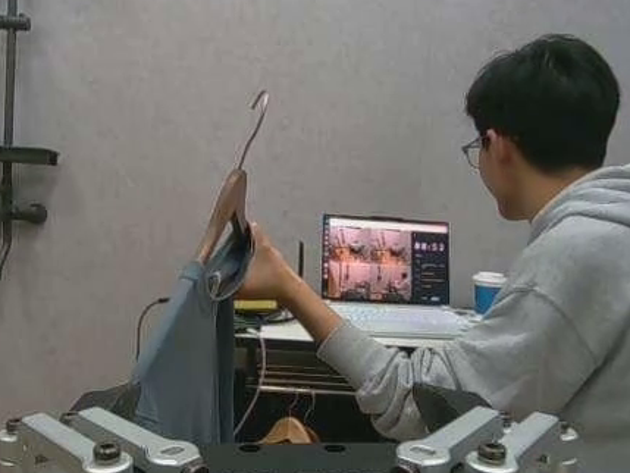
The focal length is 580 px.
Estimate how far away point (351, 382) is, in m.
0.78
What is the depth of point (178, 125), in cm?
167.6
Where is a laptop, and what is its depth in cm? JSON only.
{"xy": [385, 265], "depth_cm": 151.8}
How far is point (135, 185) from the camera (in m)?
1.69
